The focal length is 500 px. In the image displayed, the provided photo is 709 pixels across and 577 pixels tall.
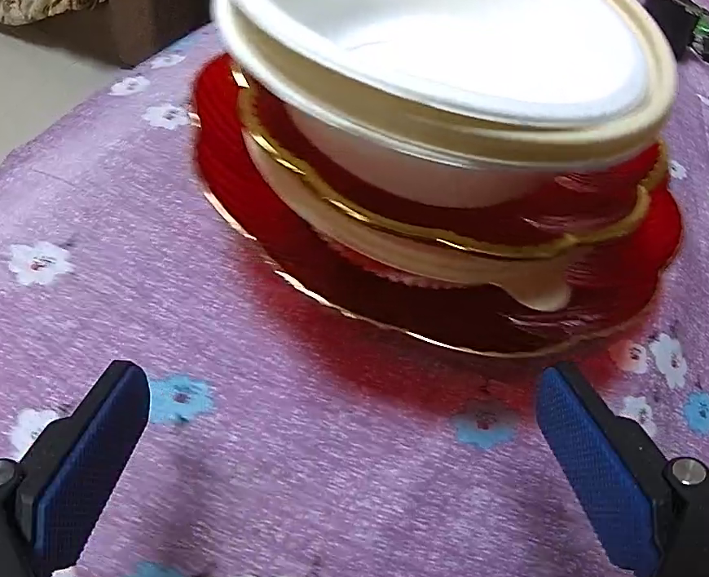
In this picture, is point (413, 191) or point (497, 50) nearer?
point (413, 191)

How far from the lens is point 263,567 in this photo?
4.84 inches

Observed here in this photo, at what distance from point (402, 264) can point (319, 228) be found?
0.083ft

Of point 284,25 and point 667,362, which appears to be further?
point 667,362

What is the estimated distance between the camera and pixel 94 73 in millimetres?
1350

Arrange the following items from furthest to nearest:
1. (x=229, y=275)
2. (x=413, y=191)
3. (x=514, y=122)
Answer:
(x=229, y=275), (x=413, y=191), (x=514, y=122)

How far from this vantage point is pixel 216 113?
160 mm

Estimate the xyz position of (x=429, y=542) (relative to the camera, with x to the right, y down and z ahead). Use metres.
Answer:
(0.022, 0.076, 0.136)

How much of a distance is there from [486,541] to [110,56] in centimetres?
169.5

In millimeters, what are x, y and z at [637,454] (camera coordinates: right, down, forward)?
(50, 31, 76)

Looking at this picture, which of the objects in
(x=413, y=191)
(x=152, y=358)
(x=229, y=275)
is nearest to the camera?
(x=413, y=191)

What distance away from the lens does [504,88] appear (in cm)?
16.2

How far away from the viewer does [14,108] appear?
123.8 cm

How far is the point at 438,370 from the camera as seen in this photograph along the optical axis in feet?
0.554

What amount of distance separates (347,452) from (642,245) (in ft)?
0.398

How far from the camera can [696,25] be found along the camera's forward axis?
0.330 m

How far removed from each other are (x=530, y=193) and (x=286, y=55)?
0.078 metres

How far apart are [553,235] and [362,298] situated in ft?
0.182

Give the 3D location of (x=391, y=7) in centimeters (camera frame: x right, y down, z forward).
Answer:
(1.5, -10.6, 17.0)

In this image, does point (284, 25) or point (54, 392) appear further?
point (54, 392)

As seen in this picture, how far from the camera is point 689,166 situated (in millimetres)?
266

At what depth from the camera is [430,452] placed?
0.151m

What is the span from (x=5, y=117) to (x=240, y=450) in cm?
159.8
